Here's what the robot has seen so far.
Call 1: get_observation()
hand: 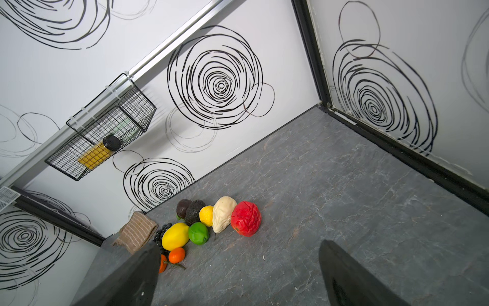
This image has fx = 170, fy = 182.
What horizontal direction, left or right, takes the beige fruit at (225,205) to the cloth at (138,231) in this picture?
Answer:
left
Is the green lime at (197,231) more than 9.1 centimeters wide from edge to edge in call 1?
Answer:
no
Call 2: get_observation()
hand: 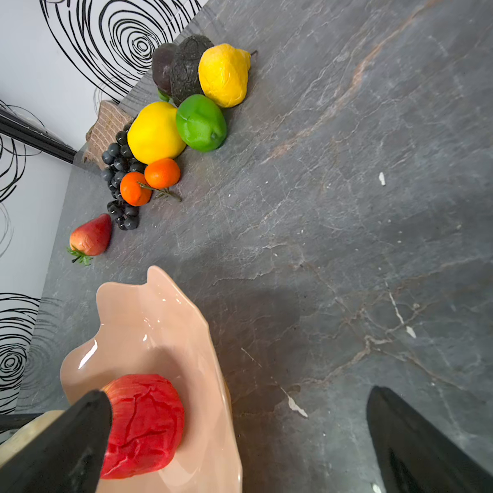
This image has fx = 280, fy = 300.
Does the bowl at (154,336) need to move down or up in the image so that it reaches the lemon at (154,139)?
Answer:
up
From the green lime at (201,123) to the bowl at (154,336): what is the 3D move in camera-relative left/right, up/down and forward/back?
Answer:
4.5 centimeters to the left, 19.9 centimeters down, 1.0 centimeters back
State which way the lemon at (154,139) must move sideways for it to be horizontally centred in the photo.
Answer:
right
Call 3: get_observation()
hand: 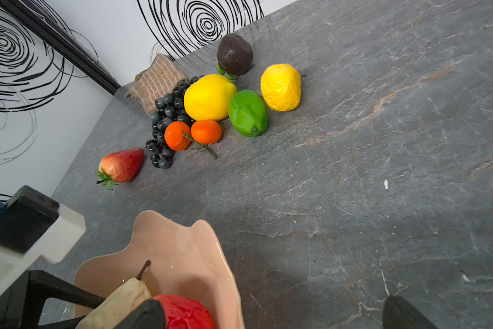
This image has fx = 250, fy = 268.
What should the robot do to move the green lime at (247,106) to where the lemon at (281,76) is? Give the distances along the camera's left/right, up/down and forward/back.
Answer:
4.2 centimeters to the right, 3.0 centimeters up, 1.2 centimeters back
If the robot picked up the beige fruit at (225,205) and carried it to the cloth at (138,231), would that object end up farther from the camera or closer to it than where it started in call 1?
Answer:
farther
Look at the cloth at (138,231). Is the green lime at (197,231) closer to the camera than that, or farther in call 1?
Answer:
closer
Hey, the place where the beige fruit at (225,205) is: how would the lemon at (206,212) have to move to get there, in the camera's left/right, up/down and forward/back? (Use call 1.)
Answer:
5.7 centimeters to the right, 2.8 centimeters up, 3.7 centimeters back
